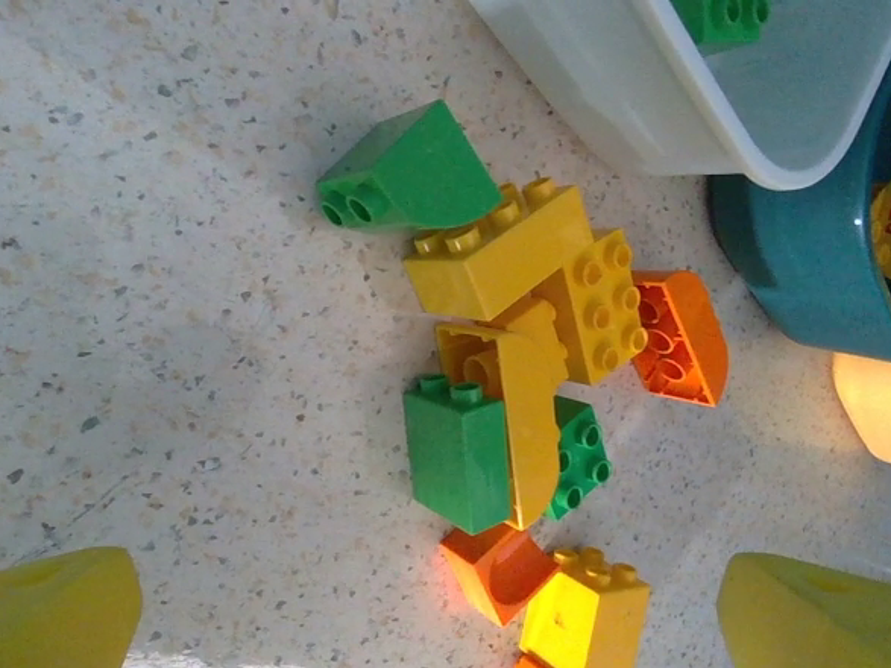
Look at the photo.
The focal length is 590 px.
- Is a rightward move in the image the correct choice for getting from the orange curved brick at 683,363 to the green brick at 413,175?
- No
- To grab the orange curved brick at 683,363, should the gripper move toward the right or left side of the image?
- Right
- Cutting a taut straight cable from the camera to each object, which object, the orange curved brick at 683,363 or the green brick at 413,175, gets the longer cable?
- The orange curved brick
